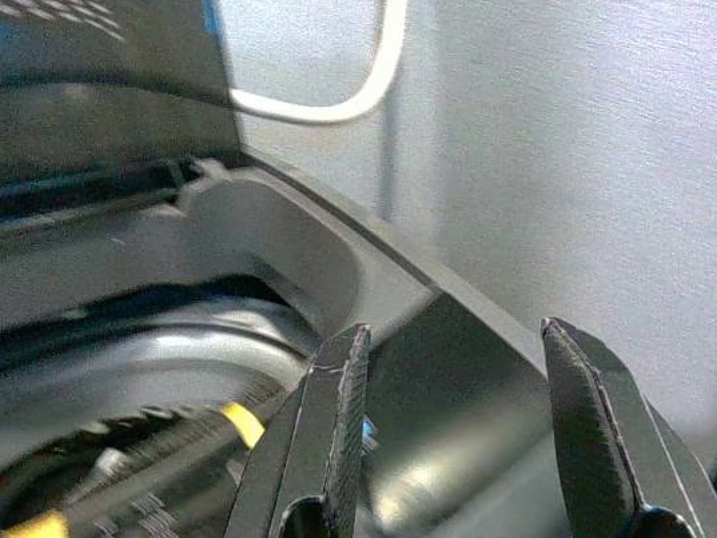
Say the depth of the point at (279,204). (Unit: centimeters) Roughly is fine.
45 cm.
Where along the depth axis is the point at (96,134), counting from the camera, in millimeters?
442 mm.
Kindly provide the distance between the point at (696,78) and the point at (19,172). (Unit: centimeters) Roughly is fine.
59 cm.
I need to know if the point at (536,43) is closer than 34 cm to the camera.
No.
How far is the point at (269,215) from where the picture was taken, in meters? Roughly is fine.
0.45 m.
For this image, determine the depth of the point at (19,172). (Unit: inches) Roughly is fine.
17 in.
